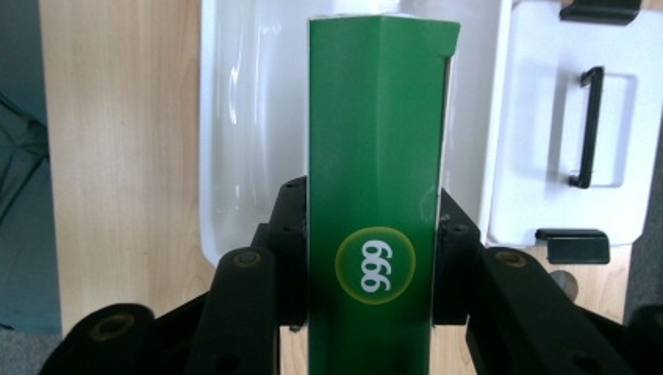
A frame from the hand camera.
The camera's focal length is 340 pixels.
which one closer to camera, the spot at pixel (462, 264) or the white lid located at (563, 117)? spot at pixel (462, 264)
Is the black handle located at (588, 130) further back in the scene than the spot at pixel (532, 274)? Yes
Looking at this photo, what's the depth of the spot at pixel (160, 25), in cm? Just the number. 29.9
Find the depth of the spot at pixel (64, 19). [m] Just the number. 0.290
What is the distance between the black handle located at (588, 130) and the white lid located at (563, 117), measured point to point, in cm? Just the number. 3.3
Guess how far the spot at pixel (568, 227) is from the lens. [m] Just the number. 0.335
